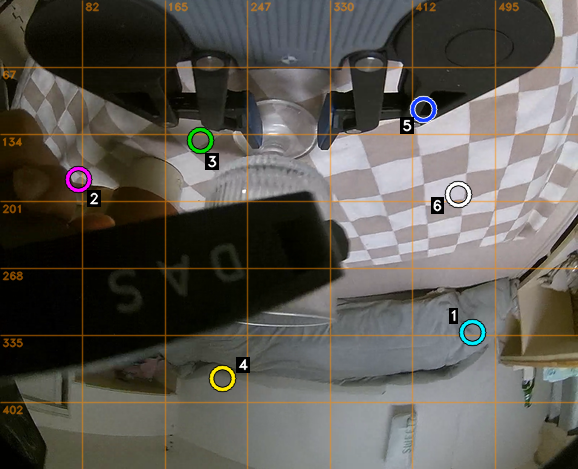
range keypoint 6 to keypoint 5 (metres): 0.175
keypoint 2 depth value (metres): 0.248
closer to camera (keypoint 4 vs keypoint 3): keypoint 3
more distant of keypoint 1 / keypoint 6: keypoint 1
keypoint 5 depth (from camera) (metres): 0.086
